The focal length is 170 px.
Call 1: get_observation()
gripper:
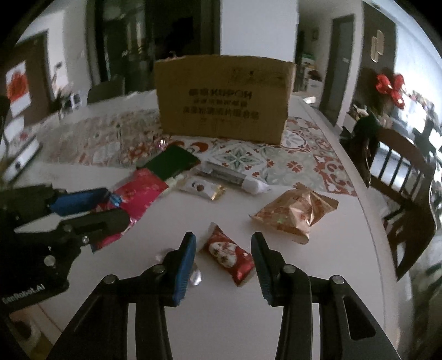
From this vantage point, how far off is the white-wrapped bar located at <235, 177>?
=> 20.7cm.
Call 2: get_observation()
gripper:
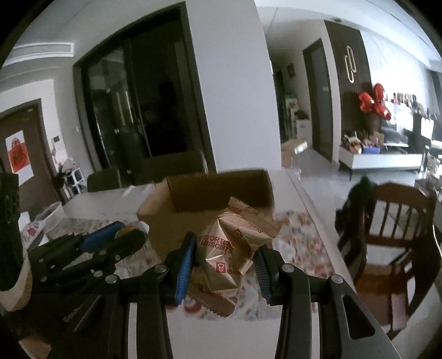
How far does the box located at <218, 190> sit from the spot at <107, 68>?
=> 201.1cm.
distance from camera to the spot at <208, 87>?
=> 119.6cm.
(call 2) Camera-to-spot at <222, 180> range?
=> 36.9cm.
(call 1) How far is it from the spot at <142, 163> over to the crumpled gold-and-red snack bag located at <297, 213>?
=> 23.9cm.
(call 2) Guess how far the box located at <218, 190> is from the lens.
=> 38.1cm.
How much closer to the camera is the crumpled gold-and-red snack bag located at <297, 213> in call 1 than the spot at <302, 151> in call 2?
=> 288.3cm.
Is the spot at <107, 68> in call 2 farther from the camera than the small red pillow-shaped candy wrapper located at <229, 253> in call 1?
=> Yep.
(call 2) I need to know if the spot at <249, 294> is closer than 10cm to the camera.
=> Nope.
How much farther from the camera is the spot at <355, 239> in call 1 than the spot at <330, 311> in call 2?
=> 11.1cm.
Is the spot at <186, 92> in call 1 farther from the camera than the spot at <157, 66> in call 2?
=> Nope.
